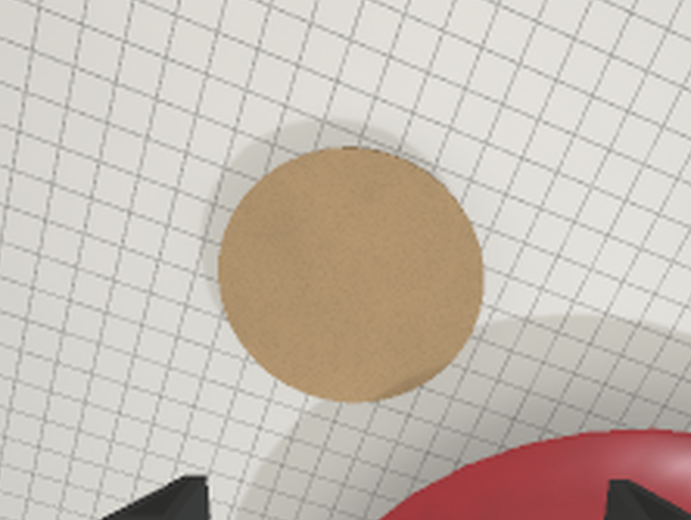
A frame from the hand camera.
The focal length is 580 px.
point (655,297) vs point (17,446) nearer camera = point (655,297)
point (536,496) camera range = 192 millimetres
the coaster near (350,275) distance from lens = 187 millimetres
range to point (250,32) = 176 millimetres
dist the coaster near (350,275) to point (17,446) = 138 millimetres
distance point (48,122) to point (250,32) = 67 millimetres
